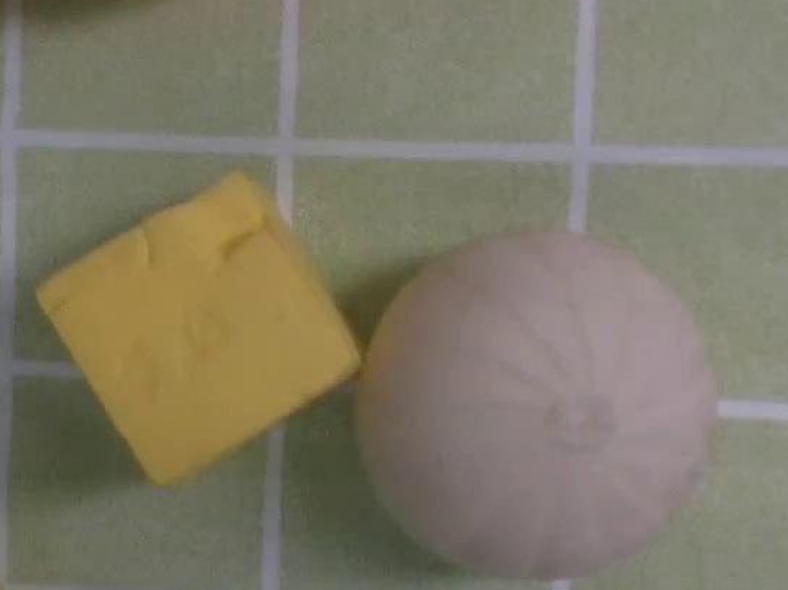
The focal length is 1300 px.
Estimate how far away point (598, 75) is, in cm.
21.2
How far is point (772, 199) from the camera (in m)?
0.208
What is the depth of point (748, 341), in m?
0.209
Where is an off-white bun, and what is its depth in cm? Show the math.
Pixel: (538, 412)
Edge pixels: (364, 372), (710, 438)
Size in pixels = √((710 - 364)² + (438 - 372)²) = 352 px
Physical size ≈ 4.8 cm
Distance from the camera = focal length · physical size / size in pixels = 1300 · 4.8 / 352 = 17.7 cm
